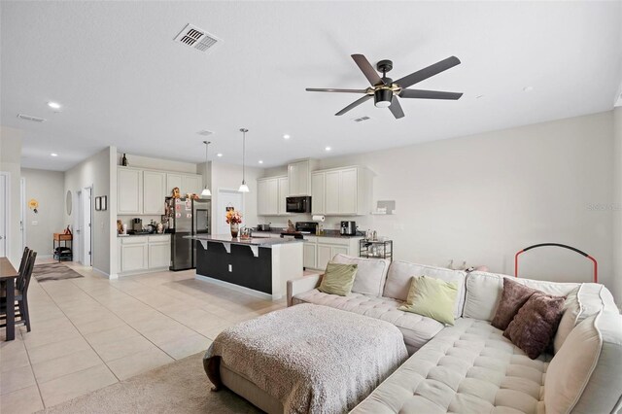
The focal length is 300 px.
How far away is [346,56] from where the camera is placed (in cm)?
262

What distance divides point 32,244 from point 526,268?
12.4m

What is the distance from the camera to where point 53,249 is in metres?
9.06

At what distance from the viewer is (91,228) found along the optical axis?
7184 millimetres

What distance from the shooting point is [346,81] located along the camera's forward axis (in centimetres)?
311

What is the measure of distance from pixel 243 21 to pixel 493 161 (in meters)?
4.60

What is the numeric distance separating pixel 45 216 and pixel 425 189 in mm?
10892

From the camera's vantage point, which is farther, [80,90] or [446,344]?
[80,90]

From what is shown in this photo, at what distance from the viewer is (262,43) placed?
242cm

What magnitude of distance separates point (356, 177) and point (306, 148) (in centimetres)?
126

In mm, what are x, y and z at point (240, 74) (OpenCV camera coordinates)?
(-706, -1329, 2955)

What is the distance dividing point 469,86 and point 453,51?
869mm

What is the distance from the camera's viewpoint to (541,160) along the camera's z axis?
14.9ft

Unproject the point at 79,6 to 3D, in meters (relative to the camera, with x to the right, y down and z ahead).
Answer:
(-1.57, -1.36, 2.00)

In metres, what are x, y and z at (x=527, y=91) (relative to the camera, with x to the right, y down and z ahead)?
(2.48, -1.32, 3.38)

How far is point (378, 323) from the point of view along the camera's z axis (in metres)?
2.37

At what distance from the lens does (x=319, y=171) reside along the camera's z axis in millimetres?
7164

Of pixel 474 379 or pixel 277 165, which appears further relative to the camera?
pixel 277 165

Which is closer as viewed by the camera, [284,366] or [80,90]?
[284,366]

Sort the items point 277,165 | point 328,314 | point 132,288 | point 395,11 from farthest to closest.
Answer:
1. point 277,165
2. point 132,288
3. point 328,314
4. point 395,11

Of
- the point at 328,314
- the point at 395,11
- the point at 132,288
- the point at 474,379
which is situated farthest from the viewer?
the point at 132,288

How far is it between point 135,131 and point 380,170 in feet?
15.6

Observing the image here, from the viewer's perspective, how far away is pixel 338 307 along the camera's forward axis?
308cm
